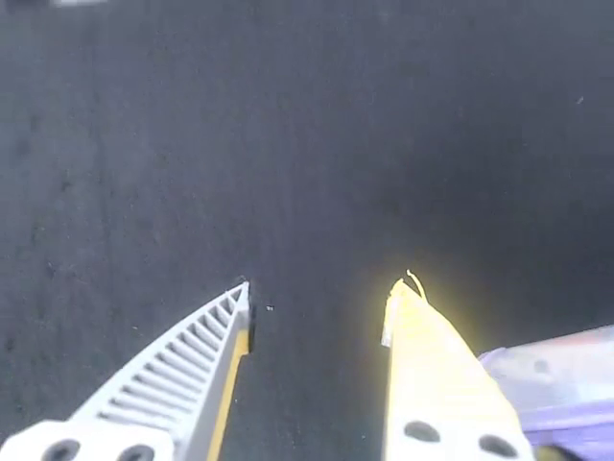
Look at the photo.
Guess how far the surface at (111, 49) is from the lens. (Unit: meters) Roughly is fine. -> 0.32 m.
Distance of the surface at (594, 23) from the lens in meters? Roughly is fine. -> 0.31 m.
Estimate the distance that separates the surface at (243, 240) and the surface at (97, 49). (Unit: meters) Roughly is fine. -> 0.18 m.
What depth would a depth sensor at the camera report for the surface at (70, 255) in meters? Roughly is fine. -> 0.30 m.
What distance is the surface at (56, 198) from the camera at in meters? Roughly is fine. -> 0.31 m.
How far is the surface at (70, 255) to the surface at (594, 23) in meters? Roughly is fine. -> 0.40 m.
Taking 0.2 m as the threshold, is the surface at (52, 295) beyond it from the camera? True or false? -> True.
